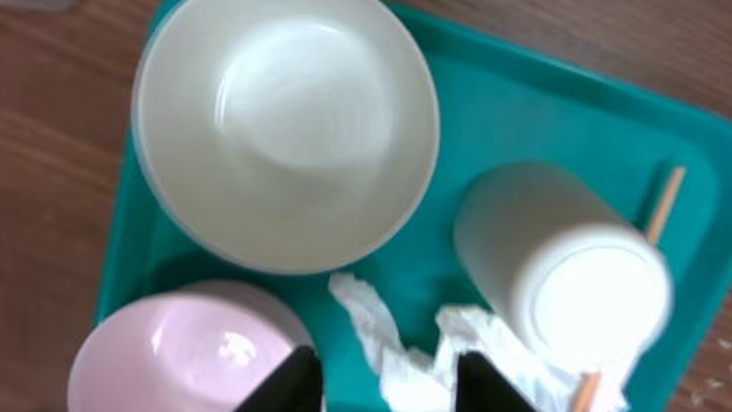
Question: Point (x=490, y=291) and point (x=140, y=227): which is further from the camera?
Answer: point (x=140, y=227)

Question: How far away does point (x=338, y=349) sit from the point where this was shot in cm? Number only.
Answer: 26.5

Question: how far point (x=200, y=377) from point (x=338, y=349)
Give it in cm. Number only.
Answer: 7.9

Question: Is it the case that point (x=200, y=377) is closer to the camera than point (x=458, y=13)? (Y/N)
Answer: N

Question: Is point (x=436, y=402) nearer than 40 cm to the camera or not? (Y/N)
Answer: Y

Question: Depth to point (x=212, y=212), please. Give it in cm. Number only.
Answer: 20.8

